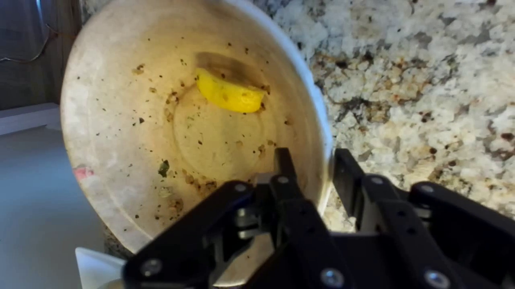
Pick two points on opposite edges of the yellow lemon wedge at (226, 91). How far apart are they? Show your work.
Real size ~ 1.9 cm
Endpoints: (221, 107), (230, 81)
Apparent size = sqrt((230 - 221)**2 + (107 - 81)**2) = 28 px
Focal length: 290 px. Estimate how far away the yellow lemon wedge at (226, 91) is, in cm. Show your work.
Depth = focal length * real size / apparent size = 290 * 1.9 / 28 = 19.7 cm
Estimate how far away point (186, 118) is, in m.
0.238
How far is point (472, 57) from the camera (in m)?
0.178
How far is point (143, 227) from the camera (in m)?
0.219
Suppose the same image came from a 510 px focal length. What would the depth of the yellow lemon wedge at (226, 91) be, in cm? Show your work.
Depth = focal length * real size / apparent size = 510 * 1.9 / 28 = 34.6 cm
